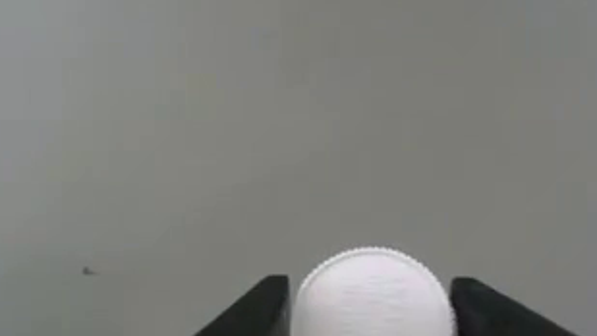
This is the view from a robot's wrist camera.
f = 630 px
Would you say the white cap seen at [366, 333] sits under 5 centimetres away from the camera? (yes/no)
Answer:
No.
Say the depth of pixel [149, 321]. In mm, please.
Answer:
176 millimetres.
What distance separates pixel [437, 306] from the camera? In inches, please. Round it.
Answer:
4 inches.
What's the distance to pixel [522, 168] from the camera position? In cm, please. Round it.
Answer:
18 centimetres.
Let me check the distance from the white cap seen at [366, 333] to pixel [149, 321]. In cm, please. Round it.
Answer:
10 centimetres.
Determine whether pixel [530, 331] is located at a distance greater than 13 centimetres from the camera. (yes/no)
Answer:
No.
